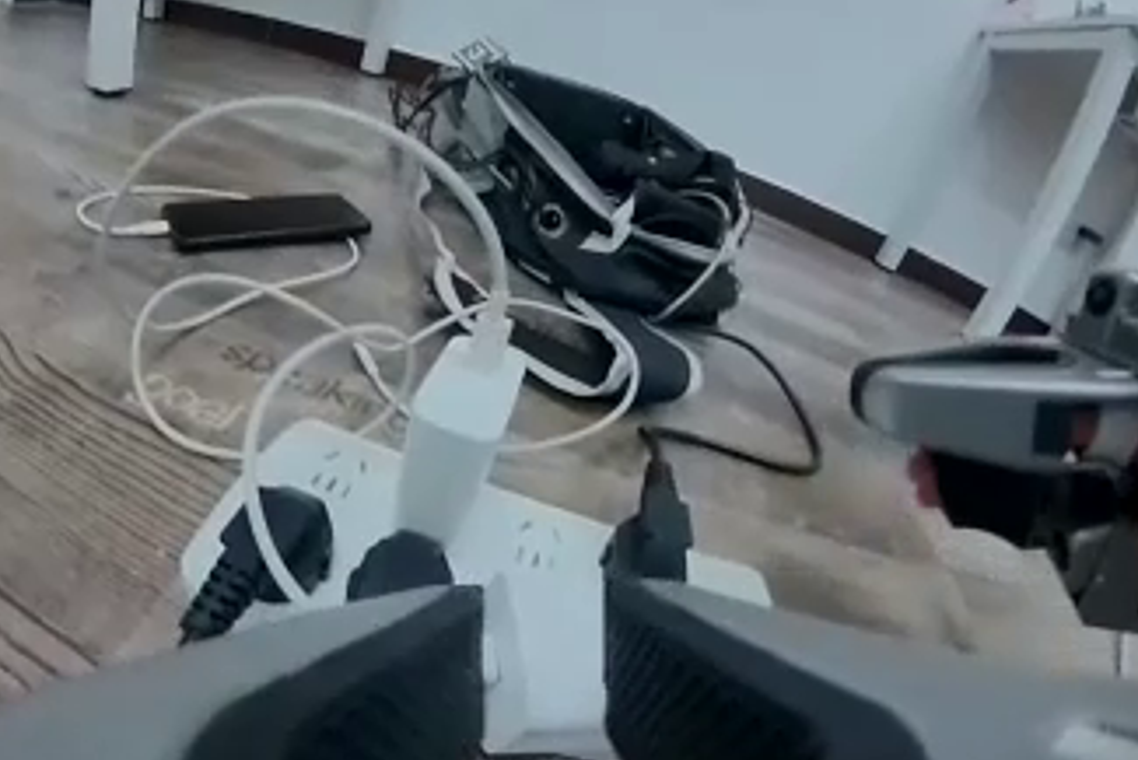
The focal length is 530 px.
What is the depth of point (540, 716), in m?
0.14
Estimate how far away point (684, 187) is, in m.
0.59
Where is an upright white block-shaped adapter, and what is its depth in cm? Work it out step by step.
Location: (460, 439)
Edge pixels: (410, 422), (496, 453)
Size in pixels = sqrt((496 - 410)^2 + (453 - 422)^2) = 91 px
Physical size: about 2.7 cm
Distance from the camera = focal length * physical size / size in pixels = 530 * 2.7 / 91 = 15.7 cm
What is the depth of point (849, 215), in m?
1.42
